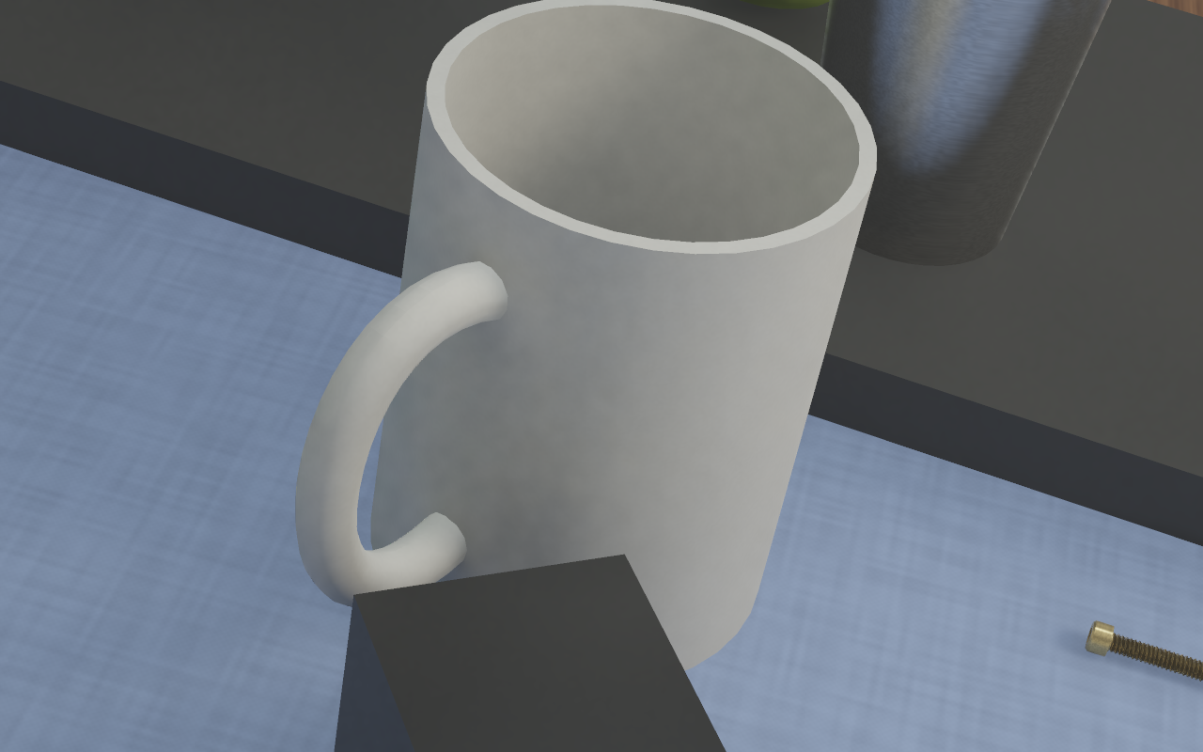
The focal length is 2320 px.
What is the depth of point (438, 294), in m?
0.359
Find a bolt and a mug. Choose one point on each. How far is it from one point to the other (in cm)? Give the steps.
Bolt: pixel (1140, 651), depth ≈ 44.2 cm
Mug: pixel (593, 325), depth ≈ 36.6 cm
Gap across the image ≈ 12.0 cm
Depth gap = 44.2 − 36.6 = 7.6 cm
Total distance = √(gap across the image² + depth gap²) = √(12.0² + 7.6²) = 14.2 cm
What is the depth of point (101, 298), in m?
0.481
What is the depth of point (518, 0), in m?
0.567
